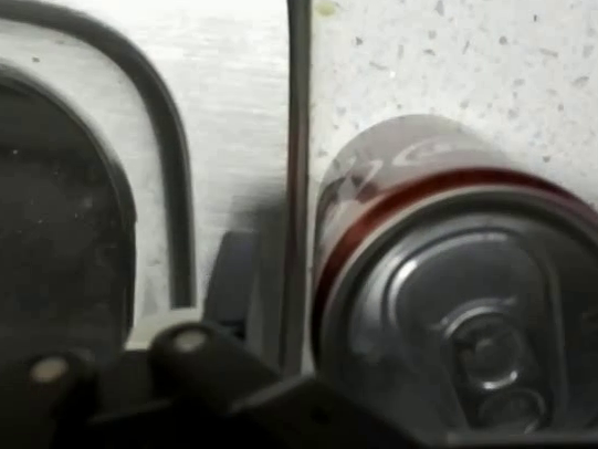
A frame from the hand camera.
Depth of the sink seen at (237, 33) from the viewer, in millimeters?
The sink seen at (237, 33) lies at roughly 213 mm from the camera.
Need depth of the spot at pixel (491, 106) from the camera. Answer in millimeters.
In camera coordinates, the spot at pixel (491, 106) has a depth of 227 mm.
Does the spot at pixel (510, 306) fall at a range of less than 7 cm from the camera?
no
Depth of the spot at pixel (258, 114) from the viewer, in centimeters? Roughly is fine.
The z-distance from the camera to the spot at pixel (258, 114) is 22 cm.
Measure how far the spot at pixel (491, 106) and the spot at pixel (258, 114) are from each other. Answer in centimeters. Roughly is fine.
The 3D distance between the spot at pixel (491, 106) and the spot at pixel (258, 114) comes to 7 cm.
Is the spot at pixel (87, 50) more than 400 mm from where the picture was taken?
no
